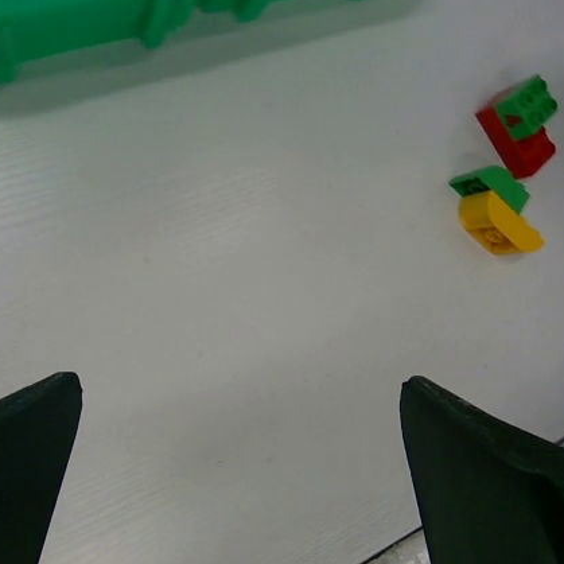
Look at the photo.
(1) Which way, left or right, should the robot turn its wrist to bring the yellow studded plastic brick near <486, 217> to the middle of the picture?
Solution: Right
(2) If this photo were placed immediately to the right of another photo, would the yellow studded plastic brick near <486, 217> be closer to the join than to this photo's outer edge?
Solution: No
